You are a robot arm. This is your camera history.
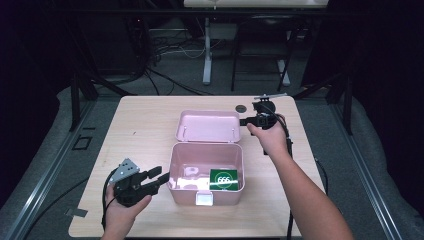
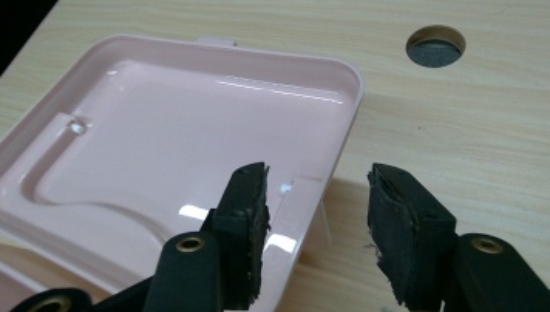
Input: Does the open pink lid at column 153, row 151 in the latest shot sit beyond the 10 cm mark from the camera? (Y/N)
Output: Y.
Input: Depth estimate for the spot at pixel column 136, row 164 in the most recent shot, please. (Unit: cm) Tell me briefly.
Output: About 22.1 cm from the camera.
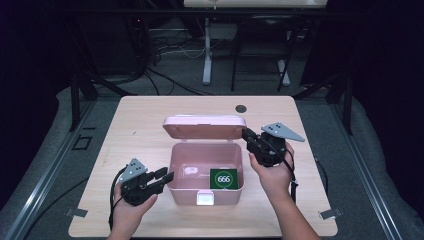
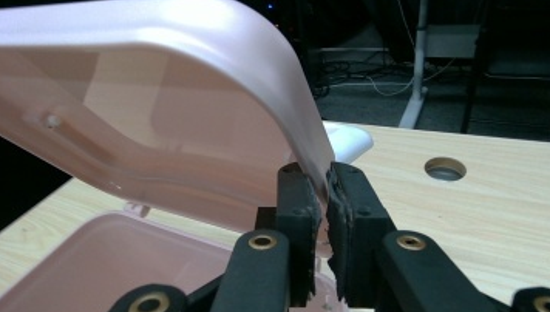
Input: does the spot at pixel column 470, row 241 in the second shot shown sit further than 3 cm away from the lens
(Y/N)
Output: Y.
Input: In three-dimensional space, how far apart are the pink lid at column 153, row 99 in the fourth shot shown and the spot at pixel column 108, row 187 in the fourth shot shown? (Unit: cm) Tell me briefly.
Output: About 9.4 cm.
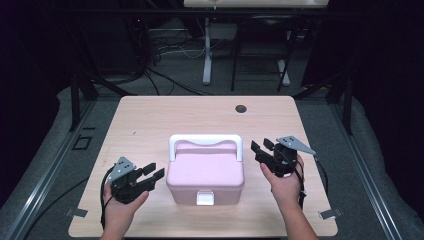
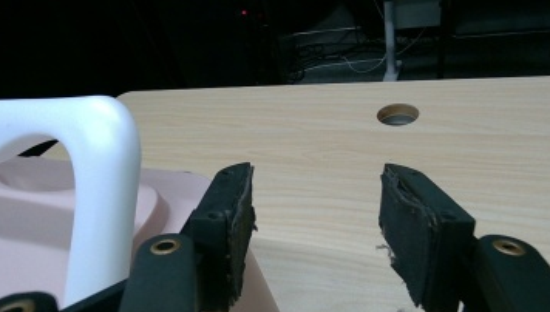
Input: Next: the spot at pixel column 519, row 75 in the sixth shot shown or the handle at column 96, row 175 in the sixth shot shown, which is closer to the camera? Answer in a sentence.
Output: The handle at column 96, row 175 in the sixth shot shown is nearer the lens.
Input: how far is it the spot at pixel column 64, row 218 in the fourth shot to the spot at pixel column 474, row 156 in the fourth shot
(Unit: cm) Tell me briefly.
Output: Close to 56.9 cm.
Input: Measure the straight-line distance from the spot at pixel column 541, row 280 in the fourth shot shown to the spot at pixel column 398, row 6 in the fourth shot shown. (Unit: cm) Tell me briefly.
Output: About 176.7 cm apart.
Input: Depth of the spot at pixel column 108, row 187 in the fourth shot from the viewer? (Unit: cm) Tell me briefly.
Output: Looks like 23.9 cm.
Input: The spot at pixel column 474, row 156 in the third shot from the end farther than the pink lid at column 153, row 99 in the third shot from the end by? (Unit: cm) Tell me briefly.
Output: 24.7 cm.
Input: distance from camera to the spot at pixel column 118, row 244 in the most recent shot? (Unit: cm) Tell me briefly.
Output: Looks like 10.0 cm.
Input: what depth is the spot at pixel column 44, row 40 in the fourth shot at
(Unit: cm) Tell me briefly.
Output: Close to 9.6 cm.
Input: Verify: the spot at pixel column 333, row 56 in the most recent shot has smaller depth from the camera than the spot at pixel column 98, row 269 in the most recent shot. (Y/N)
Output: N.
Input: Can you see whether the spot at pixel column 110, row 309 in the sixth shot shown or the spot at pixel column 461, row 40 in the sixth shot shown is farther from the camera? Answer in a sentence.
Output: That's the spot at pixel column 461, row 40 in the sixth shot shown.
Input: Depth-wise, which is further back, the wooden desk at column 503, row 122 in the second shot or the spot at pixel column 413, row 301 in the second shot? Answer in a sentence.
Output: The wooden desk at column 503, row 122 in the second shot, it's more distant.
